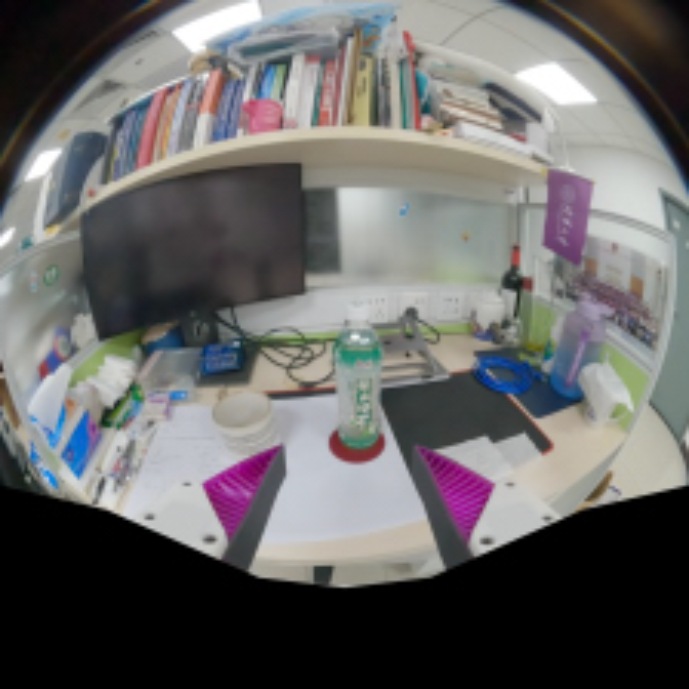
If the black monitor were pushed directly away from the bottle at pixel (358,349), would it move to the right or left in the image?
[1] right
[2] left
2
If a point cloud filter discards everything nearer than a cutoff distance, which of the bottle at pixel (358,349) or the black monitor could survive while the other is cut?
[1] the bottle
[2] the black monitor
2
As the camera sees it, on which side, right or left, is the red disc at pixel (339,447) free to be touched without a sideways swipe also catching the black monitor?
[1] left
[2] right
2
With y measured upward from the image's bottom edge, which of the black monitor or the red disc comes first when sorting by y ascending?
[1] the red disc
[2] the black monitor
1
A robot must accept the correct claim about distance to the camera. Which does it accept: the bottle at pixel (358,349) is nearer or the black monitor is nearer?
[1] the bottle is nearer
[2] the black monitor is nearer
1
